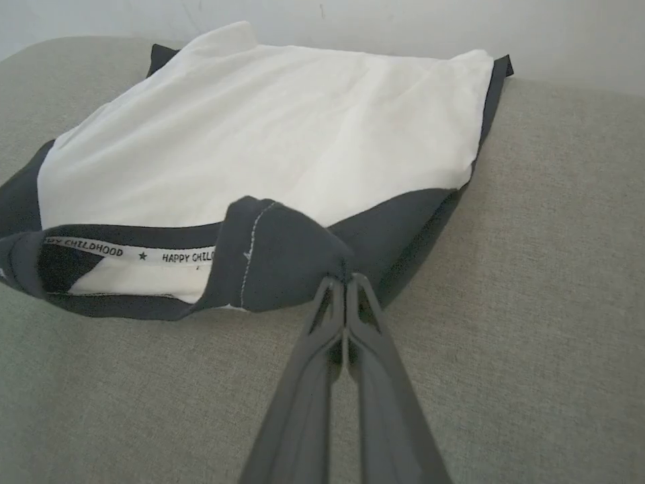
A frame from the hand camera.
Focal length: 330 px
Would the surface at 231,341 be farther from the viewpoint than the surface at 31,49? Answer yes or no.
no
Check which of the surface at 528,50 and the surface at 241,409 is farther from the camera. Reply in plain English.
The surface at 528,50 is further away.
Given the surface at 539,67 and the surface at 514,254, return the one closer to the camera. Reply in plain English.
the surface at 514,254
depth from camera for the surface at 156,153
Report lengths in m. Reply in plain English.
Maybe 0.274 m.
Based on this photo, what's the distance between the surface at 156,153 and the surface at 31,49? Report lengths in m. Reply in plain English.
0.446 m
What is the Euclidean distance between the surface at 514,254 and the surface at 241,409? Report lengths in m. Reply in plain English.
It comes to 0.189 m.
